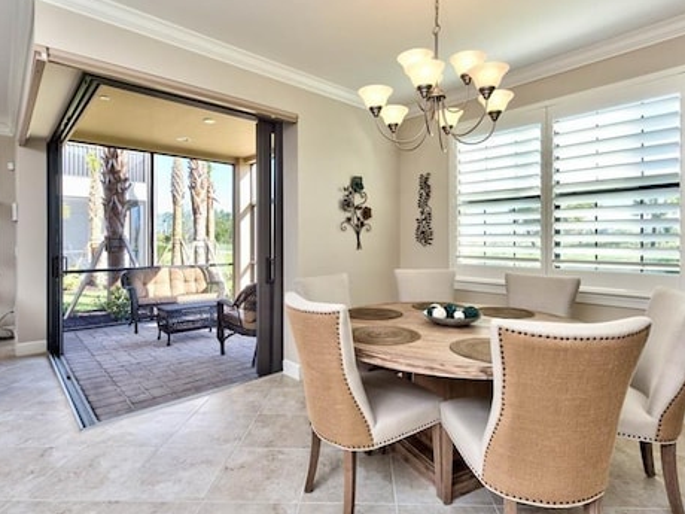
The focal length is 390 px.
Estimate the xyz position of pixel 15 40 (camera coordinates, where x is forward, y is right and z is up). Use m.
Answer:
(2.78, -2.34, 1.56)

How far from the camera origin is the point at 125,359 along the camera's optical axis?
4.20 m

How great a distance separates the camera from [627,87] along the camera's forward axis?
2.70 metres

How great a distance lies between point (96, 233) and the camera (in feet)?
17.5

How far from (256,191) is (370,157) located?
125 centimetres

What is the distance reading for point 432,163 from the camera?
4.03 m

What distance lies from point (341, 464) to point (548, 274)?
2214mm

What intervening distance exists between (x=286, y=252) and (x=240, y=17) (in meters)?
1.84

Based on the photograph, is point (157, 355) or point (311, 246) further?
point (157, 355)

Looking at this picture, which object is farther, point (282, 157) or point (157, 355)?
point (157, 355)

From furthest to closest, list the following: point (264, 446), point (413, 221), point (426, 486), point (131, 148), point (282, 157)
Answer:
point (131, 148), point (413, 221), point (282, 157), point (264, 446), point (426, 486)

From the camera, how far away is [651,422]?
1.68 meters

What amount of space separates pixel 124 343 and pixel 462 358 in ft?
14.7

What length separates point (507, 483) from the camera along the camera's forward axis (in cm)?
139

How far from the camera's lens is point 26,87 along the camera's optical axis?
9.40ft

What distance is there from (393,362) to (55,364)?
382cm

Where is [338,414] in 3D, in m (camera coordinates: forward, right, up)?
(1.72, -0.01, -0.67)

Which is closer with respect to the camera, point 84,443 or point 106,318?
point 84,443

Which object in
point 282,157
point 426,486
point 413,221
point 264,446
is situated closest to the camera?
point 426,486

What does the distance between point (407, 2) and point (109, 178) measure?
475 cm

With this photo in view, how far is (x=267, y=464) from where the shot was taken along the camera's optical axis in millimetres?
2231

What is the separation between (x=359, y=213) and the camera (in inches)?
154

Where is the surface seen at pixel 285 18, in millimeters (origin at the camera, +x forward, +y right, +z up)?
(2463, -370, 1559)
